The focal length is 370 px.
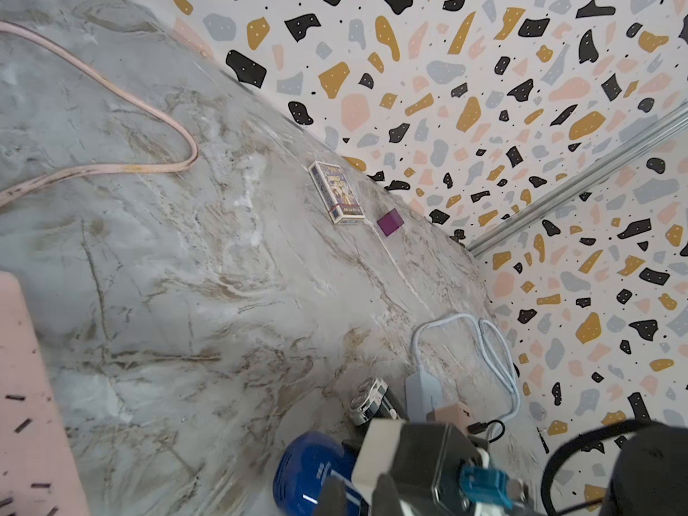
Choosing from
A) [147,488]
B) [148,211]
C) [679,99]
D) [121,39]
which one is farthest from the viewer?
[679,99]

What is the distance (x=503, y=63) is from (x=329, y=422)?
22.52 inches

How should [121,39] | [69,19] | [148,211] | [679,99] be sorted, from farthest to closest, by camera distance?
[679,99], [121,39], [69,19], [148,211]

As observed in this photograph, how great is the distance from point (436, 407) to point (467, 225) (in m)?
0.552

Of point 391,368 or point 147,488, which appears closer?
point 147,488

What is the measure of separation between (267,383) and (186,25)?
0.437 m

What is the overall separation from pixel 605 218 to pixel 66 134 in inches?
35.78

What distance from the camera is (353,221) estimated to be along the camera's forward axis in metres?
0.566

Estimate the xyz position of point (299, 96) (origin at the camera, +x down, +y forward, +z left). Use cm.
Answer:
(-23.2, 59.9, 6.8)

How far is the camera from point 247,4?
49.7cm

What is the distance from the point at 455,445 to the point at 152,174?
32.6 centimetres

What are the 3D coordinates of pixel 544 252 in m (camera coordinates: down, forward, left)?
(-0.009, 0.849, -0.464)

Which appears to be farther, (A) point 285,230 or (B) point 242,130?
(B) point 242,130

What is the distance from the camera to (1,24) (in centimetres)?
30.9

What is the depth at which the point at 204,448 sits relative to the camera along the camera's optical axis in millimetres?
261

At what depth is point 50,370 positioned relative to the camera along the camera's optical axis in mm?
225

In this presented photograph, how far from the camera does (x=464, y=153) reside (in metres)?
0.736

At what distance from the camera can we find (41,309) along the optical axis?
0.237m

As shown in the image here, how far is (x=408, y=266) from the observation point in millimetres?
634

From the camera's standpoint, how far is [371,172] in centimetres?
73.8

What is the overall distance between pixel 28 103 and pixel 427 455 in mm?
360

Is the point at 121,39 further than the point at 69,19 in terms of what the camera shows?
Yes

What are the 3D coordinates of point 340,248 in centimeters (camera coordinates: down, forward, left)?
(-1.0, 50.8, 0.4)
